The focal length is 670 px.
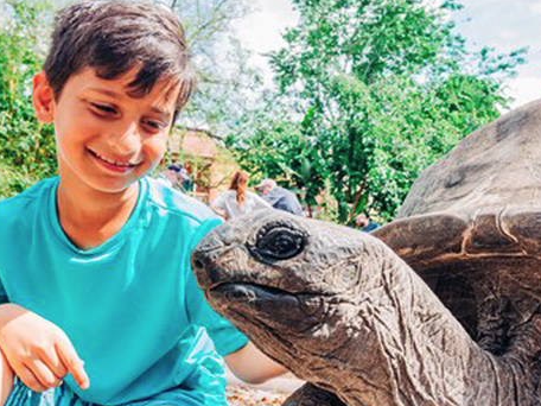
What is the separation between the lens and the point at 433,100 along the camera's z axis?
1255 cm

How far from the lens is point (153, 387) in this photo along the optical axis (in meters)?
1.69

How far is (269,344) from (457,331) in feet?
1.30

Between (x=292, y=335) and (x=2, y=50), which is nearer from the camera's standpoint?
(x=292, y=335)

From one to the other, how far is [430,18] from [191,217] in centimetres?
1253

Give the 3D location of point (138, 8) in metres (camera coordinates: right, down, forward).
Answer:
(-0.33, -0.48, 1.72)

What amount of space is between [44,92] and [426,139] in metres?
10.6

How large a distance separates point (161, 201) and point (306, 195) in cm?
1021

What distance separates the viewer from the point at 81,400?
1728 millimetres

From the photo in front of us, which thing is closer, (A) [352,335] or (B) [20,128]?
(A) [352,335]

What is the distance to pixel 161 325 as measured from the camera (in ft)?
5.54

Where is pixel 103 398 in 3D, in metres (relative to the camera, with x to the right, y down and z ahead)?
(-0.42, 0.49, 1.69)

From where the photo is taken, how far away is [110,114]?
1603mm

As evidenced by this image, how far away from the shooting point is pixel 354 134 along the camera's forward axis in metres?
11.7

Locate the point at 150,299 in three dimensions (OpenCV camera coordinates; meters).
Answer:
(-0.30, 0.24, 1.69)

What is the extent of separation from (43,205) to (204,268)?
872 mm

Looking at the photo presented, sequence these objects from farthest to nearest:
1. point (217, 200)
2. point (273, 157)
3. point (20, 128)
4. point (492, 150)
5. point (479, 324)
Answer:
point (273, 157) > point (20, 128) > point (217, 200) > point (492, 150) > point (479, 324)

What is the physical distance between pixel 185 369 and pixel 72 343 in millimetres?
288

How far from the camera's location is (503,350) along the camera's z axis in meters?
1.51

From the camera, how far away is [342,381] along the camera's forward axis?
1.17 m

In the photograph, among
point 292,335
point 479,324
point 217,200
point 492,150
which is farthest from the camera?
point 217,200

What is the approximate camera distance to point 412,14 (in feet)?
42.9

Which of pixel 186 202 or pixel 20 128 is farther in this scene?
pixel 20 128
